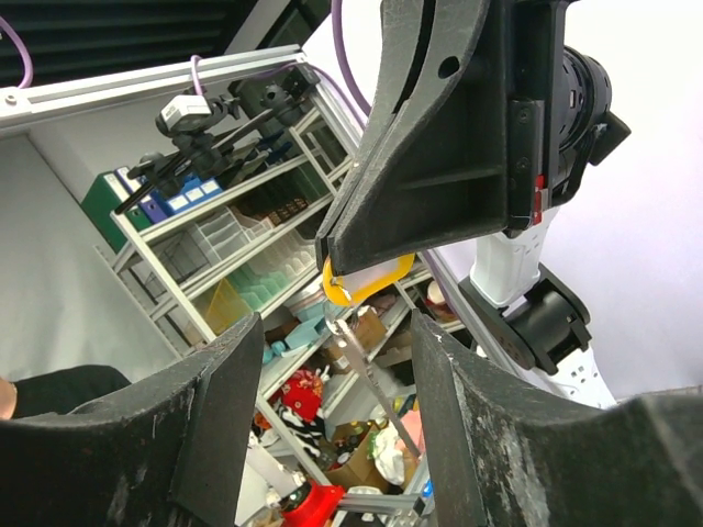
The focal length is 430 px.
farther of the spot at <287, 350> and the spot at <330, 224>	The spot at <287, 350>.
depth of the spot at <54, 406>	83.5 centimeters.
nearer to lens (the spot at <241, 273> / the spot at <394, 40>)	The spot at <394, 40>.
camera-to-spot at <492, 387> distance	8.3 centimeters.
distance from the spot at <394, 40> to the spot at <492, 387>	14.9 centimeters.
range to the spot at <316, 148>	290.5 centimeters.
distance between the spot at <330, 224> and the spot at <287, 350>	239.2 centimeters.
